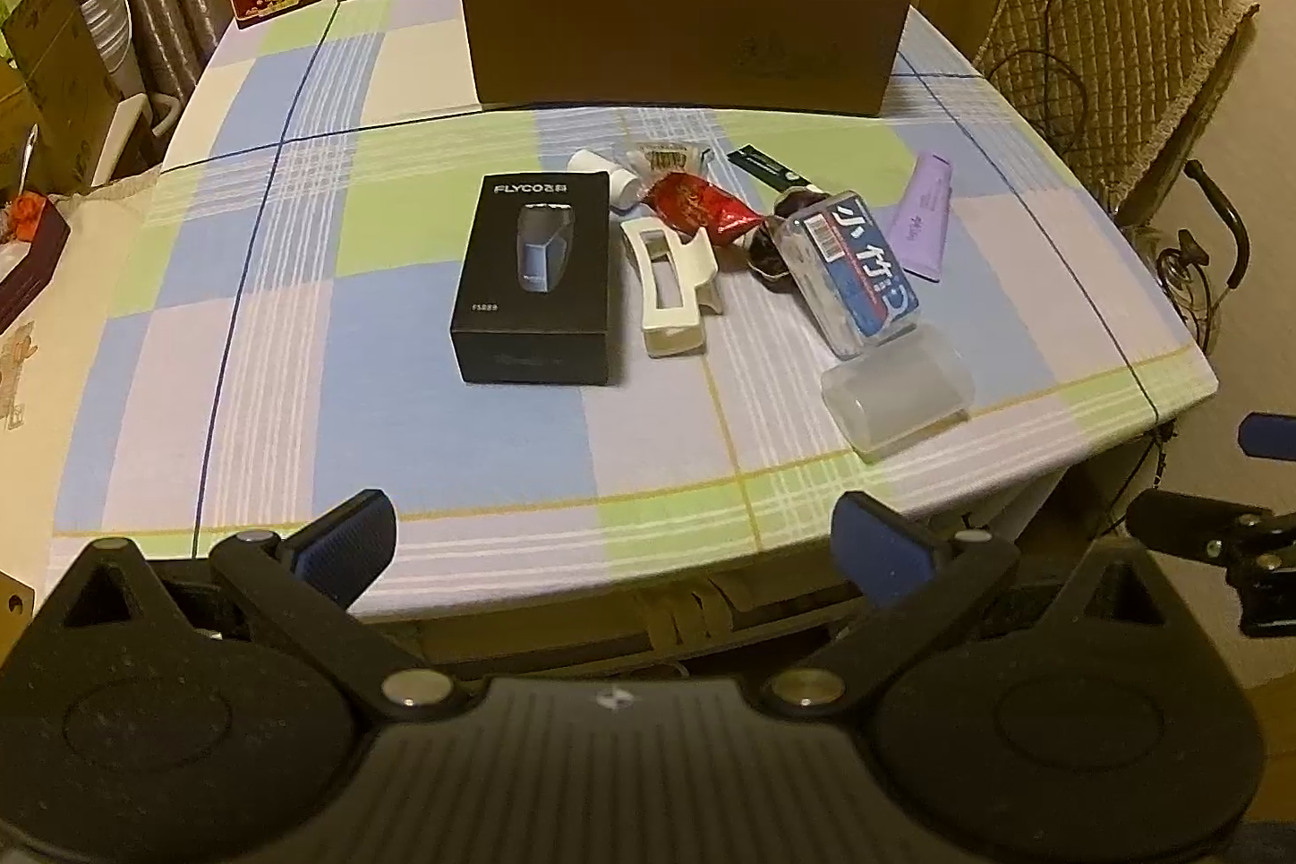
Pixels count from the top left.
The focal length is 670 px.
Judging by the photo, is the black shaver box at (x=530, y=312) more to the left or more to the right than the purple tube at (x=923, y=215)? Answer: left
Is the black shaver box at (x=530, y=312) broader than 6 cm? Write 1 for yes and 0 for no. Answer: 1
